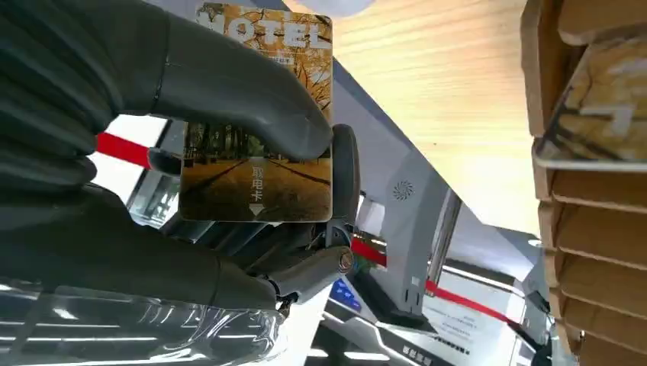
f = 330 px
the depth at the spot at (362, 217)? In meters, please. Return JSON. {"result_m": 4.393}
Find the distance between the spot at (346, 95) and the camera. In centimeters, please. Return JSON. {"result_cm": 189.6}
